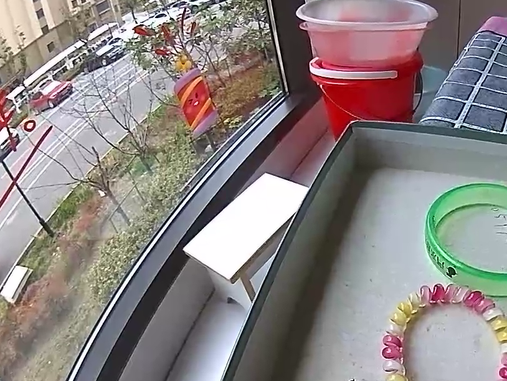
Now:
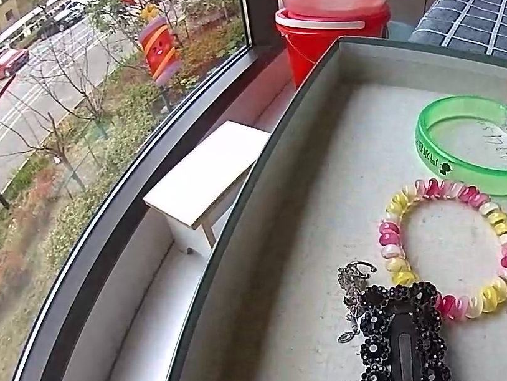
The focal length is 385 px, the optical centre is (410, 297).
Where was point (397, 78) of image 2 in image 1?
[412, 162]
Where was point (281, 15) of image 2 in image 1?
[315, 65]
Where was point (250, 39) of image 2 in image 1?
[287, 87]
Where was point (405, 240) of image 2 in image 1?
[407, 351]
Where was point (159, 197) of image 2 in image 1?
[197, 250]
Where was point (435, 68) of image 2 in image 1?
[449, 151]
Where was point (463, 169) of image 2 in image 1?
[467, 274]
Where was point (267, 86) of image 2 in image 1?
[303, 138]
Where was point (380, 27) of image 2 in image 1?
[413, 76]
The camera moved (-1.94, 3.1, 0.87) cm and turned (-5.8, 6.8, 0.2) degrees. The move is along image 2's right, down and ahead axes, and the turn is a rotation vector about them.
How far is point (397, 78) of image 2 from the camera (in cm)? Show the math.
Match in image 1: (412, 162)
Lens distortion: too large to triangulate
Depth: about 23.0 cm
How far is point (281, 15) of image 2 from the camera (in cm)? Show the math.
Match in image 1: (315, 65)
Lens distortion: too large to triangulate
Depth: about 80.9 cm
